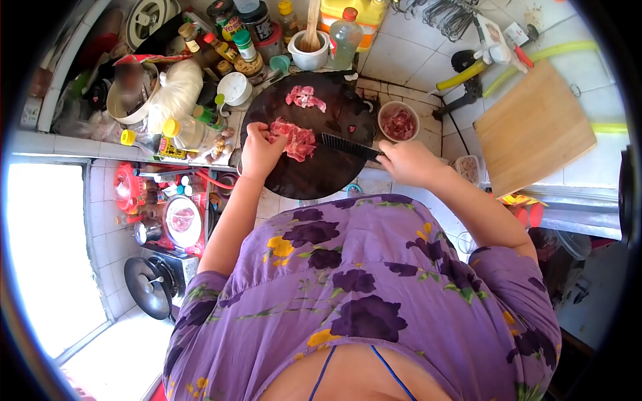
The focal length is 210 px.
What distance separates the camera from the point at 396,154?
0.338m

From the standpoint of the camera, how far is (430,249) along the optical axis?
205 millimetres

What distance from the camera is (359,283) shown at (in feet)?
0.630

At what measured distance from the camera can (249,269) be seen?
220mm

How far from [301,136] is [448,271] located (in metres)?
0.393

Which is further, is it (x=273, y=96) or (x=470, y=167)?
(x=470, y=167)

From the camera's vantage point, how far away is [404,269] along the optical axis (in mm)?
190

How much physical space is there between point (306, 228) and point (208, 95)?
407 millimetres

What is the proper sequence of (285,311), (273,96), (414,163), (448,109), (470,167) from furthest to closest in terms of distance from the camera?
(448,109) → (470,167) → (273,96) → (414,163) → (285,311)

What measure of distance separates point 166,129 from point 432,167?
529mm

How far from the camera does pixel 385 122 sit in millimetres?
740

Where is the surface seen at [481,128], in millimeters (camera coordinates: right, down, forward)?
(442, -189, 421)

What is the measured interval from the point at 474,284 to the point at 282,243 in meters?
0.225

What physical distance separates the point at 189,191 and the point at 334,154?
0.623 meters

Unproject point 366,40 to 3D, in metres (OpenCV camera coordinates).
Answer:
(0.114, -0.404, 0.408)

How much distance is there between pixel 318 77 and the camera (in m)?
0.503

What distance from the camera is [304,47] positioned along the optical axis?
434 mm

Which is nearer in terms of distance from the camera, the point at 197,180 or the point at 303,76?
the point at 303,76

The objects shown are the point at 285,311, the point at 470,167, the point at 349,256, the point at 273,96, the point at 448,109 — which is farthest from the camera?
the point at 448,109

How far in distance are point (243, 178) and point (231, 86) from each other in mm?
241

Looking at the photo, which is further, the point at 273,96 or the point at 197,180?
the point at 197,180

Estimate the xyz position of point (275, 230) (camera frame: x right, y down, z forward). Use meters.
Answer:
(-0.060, 0.043, 0.259)

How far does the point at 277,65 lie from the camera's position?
47.5cm
